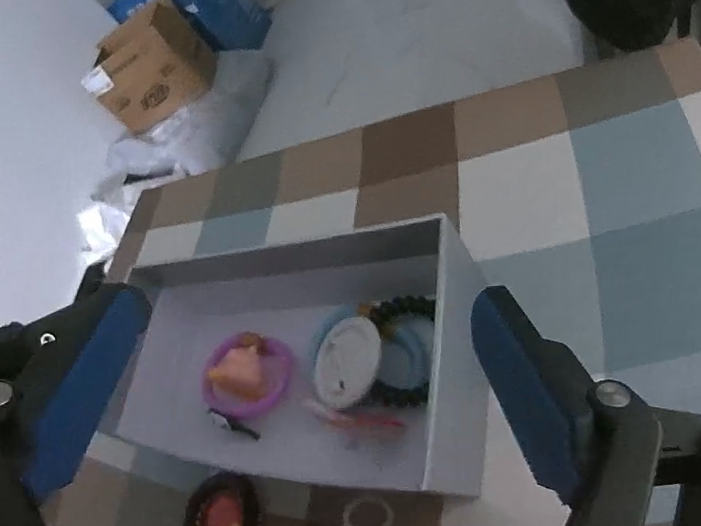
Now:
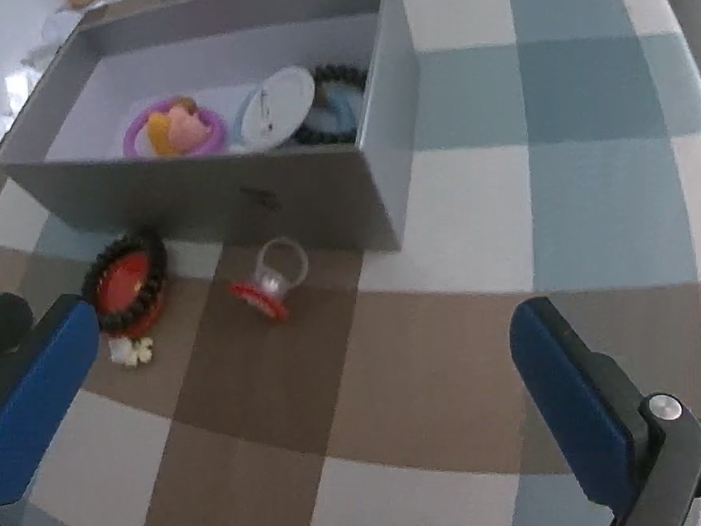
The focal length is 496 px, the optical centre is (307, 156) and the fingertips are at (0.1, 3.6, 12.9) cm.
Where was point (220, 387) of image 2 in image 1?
out of view
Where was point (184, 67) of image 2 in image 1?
[248, 296]
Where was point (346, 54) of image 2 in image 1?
[410, 287]
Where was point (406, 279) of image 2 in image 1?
[485, 525]
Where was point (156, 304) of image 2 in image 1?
out of view
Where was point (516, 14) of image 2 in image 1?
[586, 193]
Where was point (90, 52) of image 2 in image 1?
[150, 284]
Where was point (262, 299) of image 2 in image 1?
out of view
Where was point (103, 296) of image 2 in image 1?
out of view
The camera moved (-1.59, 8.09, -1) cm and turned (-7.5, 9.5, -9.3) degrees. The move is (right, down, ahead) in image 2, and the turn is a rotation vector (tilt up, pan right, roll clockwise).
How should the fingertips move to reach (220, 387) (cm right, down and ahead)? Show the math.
Match in image 1: out of view, so can't triangulate
Depth by eye: about 17.0 cm
Right of the camera: about -3.3 cm
Down from the camera: about 8.7 cm
Offset = (right, down, depth) - fingertips = (-3.3, 8.7, 17.0) - (0.1, 3.6, 12.9) = (-3.4, 5.1, 4.1) cm
Is that point where the fingertips would close? no
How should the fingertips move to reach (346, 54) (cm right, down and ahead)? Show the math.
Match in image 1: (410, 287)
Lens distortion: small
Without the rotation = (410, 287) rotated by (7.5, -9.5, 9.3) degrees = (309, 226)
Parallax in y = 226 - 54 = 172 px
Pixels from centre = 226 - 156 = 70 px
Depth = (focal length * move down - pixels from centre * move ahead) / parallax = (496 * 8.09 - 70 * (-1)) / 172 = (4012.64 - (-70)) / 172 = 4082.64 / 172 = 23.7 cm
Right of the camera = (x - centre x) * depth / focal length = (346 - 307) * 23.7 / 496 = 1.9 cm
Down from the camera = (y - centre y) * depth / focal length = (54 - 156) * 23.7 / 496 = -4.9 cm
Offset = (right, down, depth) - fingertips = (1.9, -4.9, 23.7) - (0.1, 3.6, 12.9) = (1.8, -8.5, 10.8) cm
Is that point where the fingertips would close? no
